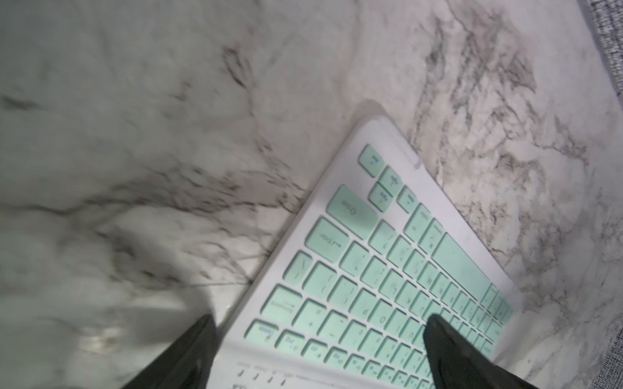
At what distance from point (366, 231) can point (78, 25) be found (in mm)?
122

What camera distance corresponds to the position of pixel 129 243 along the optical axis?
7.8 cm

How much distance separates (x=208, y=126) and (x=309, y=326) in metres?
0.099

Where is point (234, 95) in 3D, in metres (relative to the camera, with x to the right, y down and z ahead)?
(-0.027, -0.033, 0.082)

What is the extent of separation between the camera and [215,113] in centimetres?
8.0

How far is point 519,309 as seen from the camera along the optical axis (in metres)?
0.224

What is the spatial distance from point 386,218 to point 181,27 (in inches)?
4.44

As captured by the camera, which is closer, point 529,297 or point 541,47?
point 541,47

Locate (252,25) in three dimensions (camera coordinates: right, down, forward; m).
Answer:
(-0.020, -0.055, 0.080)

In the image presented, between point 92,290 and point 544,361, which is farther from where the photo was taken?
point 544,361

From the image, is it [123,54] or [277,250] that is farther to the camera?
[277,250]

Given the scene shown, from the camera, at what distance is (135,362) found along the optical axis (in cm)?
8.7

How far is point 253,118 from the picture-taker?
86mm

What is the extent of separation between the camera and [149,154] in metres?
0.075

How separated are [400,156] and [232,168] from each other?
83mm

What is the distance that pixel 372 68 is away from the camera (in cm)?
10.2

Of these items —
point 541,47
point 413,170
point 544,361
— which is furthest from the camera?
point 544,361

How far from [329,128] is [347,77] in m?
0.021

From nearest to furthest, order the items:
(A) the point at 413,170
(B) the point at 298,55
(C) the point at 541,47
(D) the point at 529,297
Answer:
(B) the point at 298,55 → (A) the point at 413,170 → (C) the point at 541,47 → (D) the point at 529,297

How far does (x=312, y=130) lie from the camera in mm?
96

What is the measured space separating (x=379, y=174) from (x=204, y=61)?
85 millimetres

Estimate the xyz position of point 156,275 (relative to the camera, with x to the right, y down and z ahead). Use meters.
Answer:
(-0.056, 0.027, 0.083)

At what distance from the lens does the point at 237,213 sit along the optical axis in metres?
0.090
